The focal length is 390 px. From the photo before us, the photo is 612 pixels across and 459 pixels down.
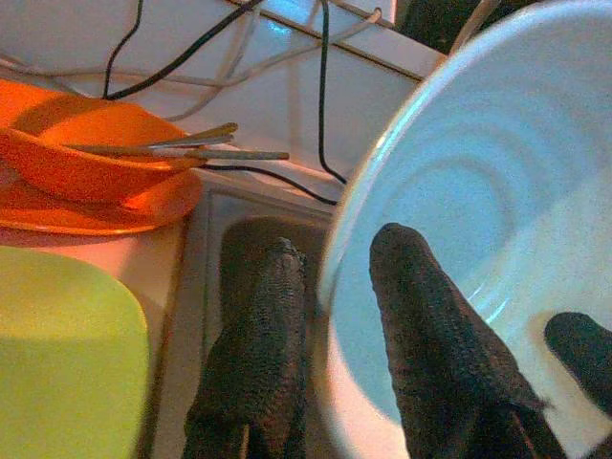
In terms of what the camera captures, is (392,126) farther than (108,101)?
No

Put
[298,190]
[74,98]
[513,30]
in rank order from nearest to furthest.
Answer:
[513,30] → [74,98] → [298,190]

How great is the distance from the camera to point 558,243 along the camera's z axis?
160 millimetres

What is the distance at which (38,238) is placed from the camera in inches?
10.32

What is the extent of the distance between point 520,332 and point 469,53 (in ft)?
0.423

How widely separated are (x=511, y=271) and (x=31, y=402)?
0.210 m

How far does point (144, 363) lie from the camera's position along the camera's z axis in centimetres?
19.1

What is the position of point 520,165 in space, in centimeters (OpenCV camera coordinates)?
(8.1, -2.5, 14.7)

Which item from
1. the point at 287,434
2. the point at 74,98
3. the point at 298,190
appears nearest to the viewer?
the point at 287,434

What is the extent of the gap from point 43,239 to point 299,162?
0.338 metres

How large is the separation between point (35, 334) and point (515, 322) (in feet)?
0.737

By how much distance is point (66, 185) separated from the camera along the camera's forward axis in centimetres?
28.3

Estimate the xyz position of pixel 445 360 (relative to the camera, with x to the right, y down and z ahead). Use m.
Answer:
(0.022, 0.021, 0.062)

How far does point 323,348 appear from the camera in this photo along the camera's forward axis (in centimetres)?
9.1

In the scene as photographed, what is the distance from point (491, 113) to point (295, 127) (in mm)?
411

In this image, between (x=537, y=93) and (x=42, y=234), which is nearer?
(x=537, y=93)

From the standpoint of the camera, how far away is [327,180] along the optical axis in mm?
546

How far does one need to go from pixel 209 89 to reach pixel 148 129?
0.348 ft

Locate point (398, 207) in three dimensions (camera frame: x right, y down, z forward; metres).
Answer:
(0.030, -0.008, 0.131)

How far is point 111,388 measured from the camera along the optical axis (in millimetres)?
177

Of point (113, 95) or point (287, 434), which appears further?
point (113, 95)

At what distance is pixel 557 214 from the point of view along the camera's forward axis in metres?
0.156

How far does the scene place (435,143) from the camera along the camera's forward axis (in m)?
0.126
